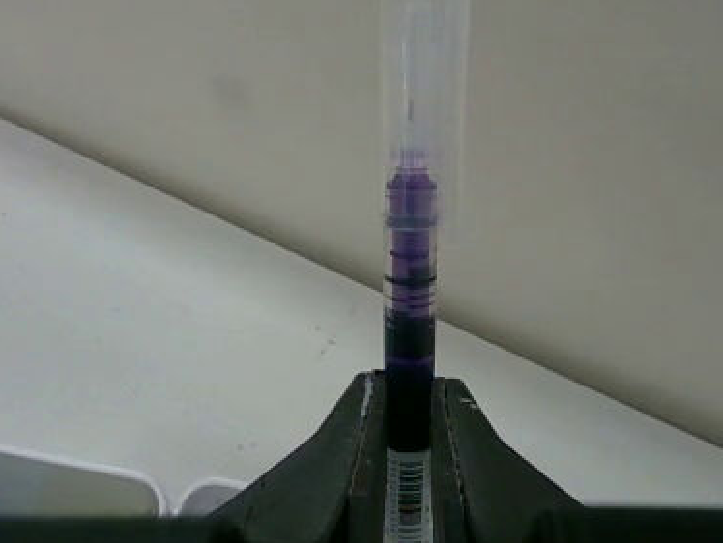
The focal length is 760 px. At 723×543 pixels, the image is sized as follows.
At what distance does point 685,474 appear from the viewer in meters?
0.348

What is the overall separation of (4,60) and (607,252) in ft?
1.124

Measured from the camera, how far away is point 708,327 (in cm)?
31.8

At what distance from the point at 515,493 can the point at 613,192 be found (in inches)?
9.11

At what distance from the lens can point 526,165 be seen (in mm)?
306

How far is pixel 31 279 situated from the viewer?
0.397 metres

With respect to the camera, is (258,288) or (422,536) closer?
(422,536)

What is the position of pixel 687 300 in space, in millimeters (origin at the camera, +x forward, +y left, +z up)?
(313, -138, -12)

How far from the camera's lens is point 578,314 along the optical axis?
1.153 feet

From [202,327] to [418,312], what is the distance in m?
0.264

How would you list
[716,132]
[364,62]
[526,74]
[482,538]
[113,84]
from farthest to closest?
[113,84] → [364,62] → [526,74] → [716,132] → [482,538]

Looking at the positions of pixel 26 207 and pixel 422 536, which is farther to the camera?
pixel 26 207

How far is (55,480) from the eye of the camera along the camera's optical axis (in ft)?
0.650

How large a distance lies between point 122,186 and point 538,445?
27.1 cm

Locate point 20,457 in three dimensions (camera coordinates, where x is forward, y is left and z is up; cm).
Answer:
(19.4, 8.5, -4.7)

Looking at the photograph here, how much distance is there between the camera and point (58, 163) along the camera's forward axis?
0.452 meters

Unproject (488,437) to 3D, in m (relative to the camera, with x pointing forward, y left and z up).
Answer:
(0.106, -0.018, -0.023)

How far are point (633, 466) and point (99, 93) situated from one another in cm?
33.2

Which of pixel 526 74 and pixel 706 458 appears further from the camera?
pixel 706 458

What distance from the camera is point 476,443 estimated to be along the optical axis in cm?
10.3

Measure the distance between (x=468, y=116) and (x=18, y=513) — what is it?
0.208 metres

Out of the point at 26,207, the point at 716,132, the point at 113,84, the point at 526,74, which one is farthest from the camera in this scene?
the point at 26,207

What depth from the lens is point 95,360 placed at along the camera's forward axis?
36.8 centimetres
